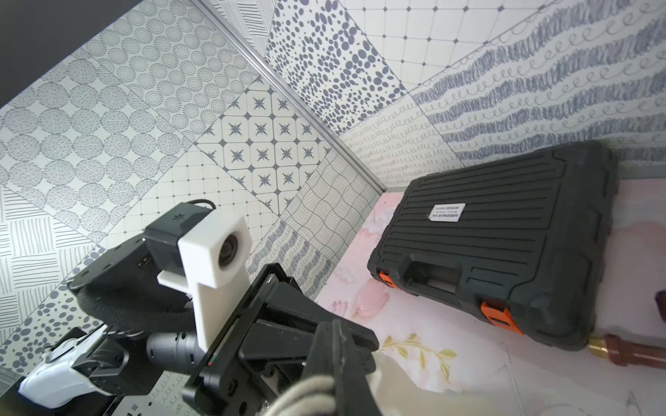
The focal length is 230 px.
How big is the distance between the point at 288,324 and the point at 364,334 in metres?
0.06

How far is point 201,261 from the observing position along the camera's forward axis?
118mm

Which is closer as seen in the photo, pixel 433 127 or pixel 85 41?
pixel 433 127

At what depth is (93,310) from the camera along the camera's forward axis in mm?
166

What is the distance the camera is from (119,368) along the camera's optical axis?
0.20 m

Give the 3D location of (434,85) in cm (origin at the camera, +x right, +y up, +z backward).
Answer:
(20.5, 21.5, -45.8)

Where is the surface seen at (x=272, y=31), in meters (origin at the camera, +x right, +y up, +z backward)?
(-0.157, 0.437, -0.635)

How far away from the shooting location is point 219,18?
72.7 centimetres

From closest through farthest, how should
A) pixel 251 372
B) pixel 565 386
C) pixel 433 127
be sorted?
pixel 251 372
pixel 565 386
pixel 433 127

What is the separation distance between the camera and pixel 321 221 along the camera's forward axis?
877 mm

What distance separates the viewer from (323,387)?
2.49 inches

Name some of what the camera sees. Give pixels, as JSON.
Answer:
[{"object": "bag", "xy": [396, 388]}]

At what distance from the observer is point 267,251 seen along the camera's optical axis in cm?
80.0

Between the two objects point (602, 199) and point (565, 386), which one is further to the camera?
point (602, 199)

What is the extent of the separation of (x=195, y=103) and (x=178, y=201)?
0.28 meters

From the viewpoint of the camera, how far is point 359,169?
92.0 cm

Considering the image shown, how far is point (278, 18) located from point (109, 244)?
0.72m

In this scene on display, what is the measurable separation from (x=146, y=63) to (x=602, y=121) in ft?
3.33
